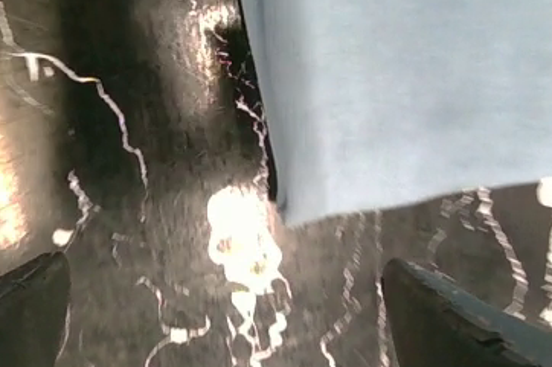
Measure the gap from the fingertips to the cloth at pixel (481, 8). Roughly is fine. Reply in plain English.
=> Something like 106 millimeters.
